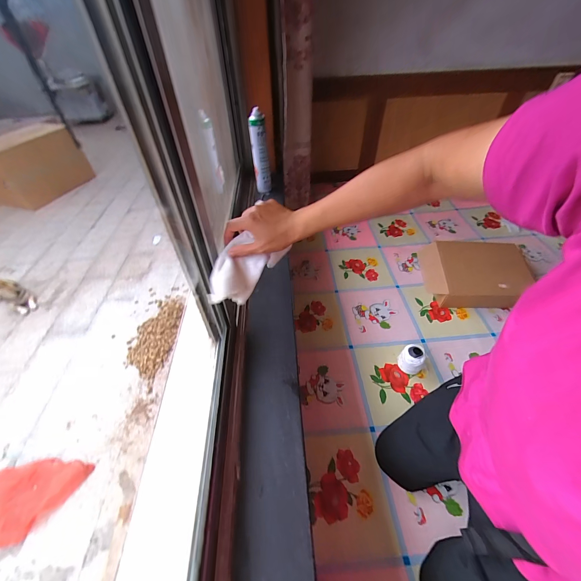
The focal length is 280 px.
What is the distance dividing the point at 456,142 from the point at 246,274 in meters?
0.36

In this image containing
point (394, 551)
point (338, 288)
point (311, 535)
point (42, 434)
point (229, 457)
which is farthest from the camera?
point (42, 434)

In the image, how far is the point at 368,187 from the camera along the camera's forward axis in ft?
1.36

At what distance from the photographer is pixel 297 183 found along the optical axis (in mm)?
1523

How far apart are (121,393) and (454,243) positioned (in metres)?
1.76

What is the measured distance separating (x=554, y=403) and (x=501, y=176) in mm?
192

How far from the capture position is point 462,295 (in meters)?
1.06

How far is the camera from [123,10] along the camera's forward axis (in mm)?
245

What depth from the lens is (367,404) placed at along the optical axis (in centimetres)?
86.7

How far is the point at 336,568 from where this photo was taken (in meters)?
0.61

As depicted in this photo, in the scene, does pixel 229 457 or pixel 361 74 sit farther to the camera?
pixel 361 74

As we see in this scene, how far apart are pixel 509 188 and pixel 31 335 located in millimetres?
2206

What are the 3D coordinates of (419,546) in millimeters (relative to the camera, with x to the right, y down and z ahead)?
(294, 585, 632)

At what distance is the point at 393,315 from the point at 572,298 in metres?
0.94

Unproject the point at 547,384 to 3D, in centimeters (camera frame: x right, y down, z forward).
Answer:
(18.5, 6.8, 19.9)

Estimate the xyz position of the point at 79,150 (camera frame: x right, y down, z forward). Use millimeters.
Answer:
(-1504, -997, 1978)

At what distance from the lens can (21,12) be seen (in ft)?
4.89

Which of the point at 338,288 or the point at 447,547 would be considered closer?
the point at 447,547

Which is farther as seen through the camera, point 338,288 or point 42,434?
point 42,434

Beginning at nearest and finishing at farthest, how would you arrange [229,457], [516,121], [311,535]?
[516,121]
[311,535]
[229,457]

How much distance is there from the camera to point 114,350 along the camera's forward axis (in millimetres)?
1651

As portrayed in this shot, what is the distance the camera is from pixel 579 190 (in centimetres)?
18.1

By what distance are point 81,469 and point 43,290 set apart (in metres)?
1.17
